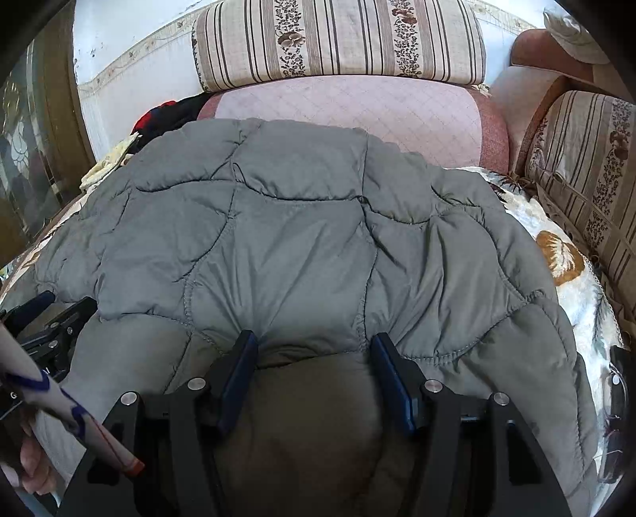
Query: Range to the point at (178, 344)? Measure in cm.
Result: 10.2 centimeters from the camera.
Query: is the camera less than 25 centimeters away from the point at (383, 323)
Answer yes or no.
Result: Yes.
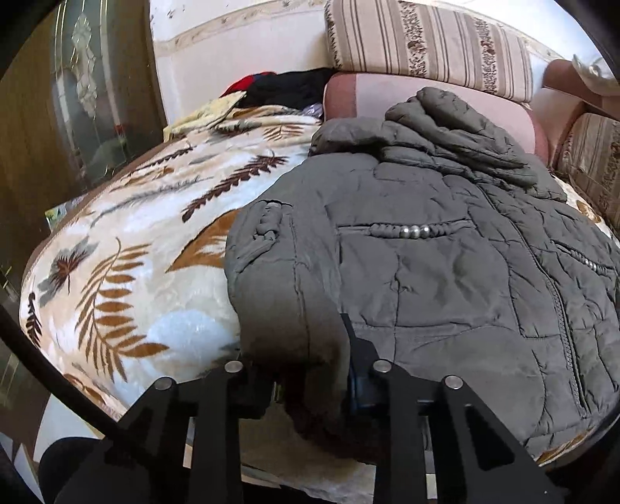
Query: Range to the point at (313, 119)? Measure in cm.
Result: 62.7 centimeters from the camera.
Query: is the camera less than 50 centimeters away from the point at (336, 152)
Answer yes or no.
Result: Yes.
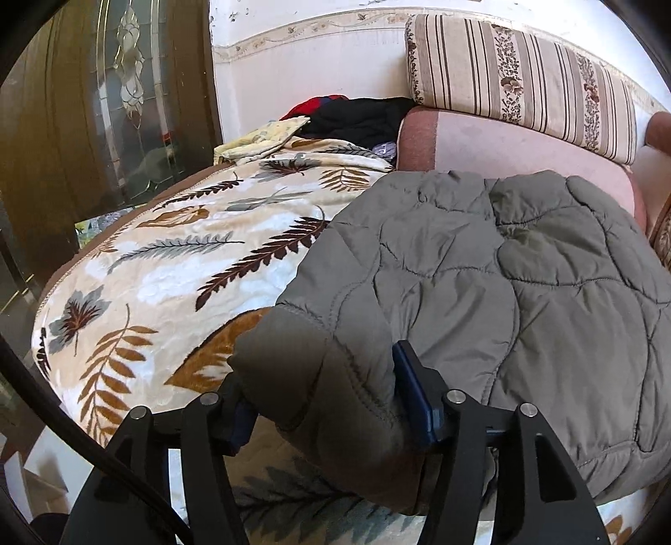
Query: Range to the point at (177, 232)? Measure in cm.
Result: 37.8 centimeters from the camera.
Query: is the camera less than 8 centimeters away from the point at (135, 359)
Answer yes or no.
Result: No.
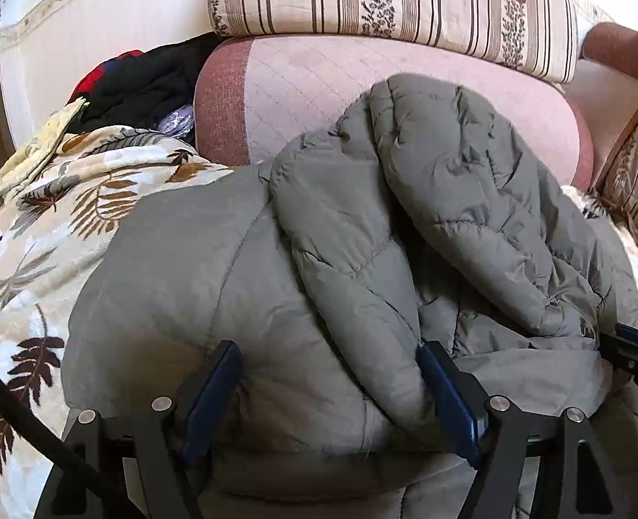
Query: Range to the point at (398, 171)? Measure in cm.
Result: 11.5 centimeters from the camera.
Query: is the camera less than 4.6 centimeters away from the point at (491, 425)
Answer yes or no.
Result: No.
